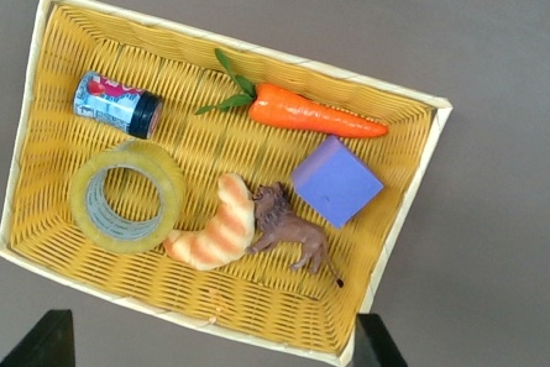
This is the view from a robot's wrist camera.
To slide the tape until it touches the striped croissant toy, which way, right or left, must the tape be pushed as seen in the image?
Right
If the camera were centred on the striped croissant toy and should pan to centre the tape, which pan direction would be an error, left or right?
Right
